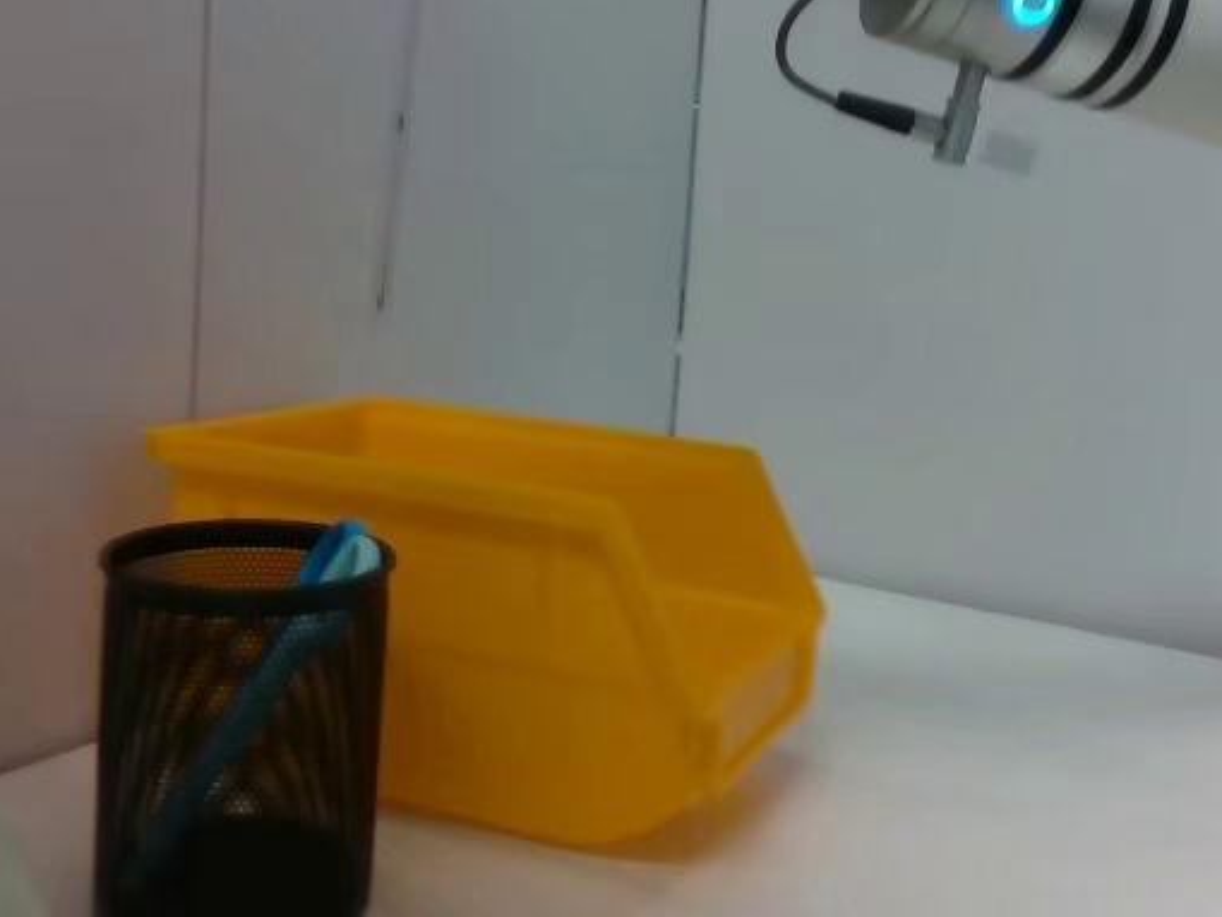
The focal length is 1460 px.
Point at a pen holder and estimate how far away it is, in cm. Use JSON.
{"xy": [238, 714], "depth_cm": 39.9}
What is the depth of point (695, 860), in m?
0.489
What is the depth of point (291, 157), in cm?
61.4
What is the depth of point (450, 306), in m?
0.721
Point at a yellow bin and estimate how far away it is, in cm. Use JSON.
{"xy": [606, 610], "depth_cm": 46.4}
